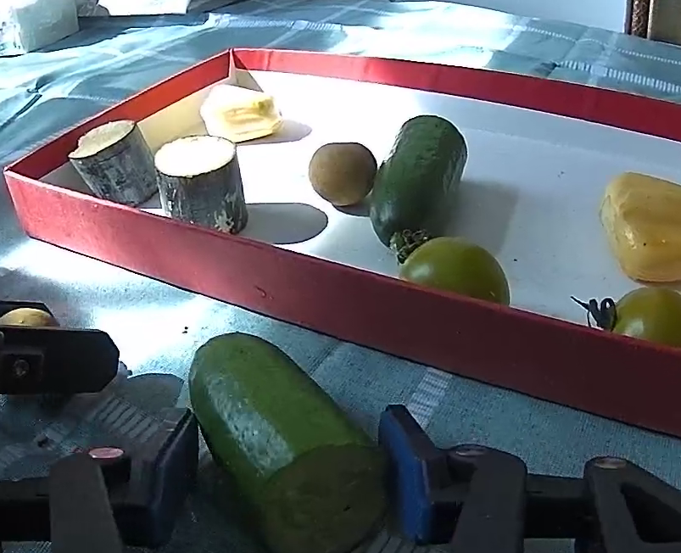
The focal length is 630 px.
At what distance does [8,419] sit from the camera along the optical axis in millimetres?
175

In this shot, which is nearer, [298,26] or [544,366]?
[544,366]

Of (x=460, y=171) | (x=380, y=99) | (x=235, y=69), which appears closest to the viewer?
(x=460, y=171)

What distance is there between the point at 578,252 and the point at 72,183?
8.94 inches

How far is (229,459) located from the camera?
12.5cm

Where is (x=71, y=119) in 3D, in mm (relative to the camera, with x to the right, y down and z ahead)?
(-172, -102, 375)

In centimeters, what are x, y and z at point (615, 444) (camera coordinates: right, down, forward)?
(7.9, 4.7, 16.5)

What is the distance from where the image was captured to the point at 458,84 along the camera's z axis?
0.331m

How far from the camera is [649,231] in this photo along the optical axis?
214 mm

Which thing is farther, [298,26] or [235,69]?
[298,26]

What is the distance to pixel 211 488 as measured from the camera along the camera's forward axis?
0.473 ft

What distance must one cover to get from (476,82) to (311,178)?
123 millimetres

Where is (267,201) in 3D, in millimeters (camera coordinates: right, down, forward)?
(-32, -33, 279)

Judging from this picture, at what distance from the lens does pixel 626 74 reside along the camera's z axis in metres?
0.437

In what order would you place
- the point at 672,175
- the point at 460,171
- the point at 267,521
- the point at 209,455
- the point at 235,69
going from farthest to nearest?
the point at 235,69 > the point at 672,175 > the point at 460,171 > the point at 209,455 > the point at 267,521

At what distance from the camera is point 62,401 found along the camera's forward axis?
0.599 ft

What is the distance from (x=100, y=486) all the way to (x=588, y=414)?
141 mm

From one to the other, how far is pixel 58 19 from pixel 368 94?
1.442ft

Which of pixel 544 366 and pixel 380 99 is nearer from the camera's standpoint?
pixel 544 366

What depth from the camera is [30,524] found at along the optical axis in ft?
0.263

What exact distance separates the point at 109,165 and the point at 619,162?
0.803ft

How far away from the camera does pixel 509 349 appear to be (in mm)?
171

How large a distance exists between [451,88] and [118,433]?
0.827 ft
